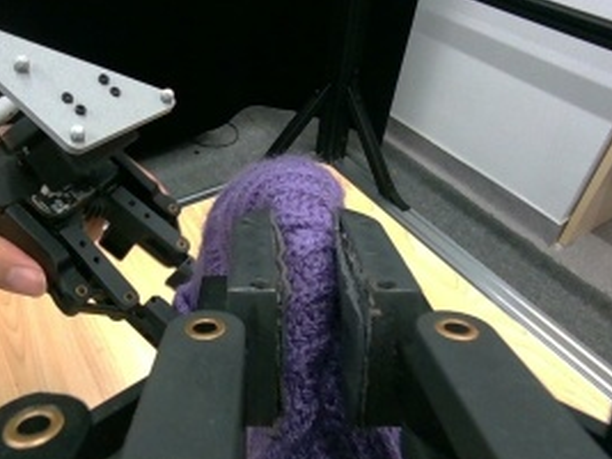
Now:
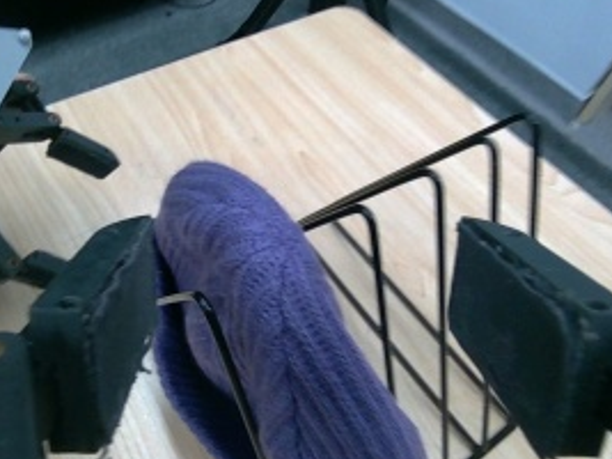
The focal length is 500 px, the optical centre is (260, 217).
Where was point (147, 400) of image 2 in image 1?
hidden
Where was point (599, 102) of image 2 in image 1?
[574, 226]
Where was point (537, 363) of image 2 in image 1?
on the gripper
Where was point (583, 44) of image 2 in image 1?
[552, 178]
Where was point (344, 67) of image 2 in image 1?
hidden
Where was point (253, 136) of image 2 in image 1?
hidden
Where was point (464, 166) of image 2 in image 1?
hidden
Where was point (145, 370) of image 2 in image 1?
hidden
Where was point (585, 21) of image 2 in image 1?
[551, 159]
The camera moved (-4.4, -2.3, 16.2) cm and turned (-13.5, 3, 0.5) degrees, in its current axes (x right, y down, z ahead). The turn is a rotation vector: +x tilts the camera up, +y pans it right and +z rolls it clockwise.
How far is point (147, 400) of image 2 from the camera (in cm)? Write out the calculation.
In image 1: hidden, so can't triangulate
Estimated depth ≈ 30.0 cm
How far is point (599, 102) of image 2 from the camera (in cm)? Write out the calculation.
In image 1: (574, 226)
Lens distortion: small
With the camera's turn undone = (574, 226) rotated by (13.5, -3, -0.5) degrees = (545, 105)
Disparity in x = 545 - 599 = -54 px
Pixels from centre = 545 - 260 = 285 px
Depth = (focal length · move right - pixels from centre · move ahead) / disparity = (500 · (-4.4) - 285 · 16.2) / (-54) = (-2200 - 4617) / (-54) = -6817 / (-54) = 126.2 cm
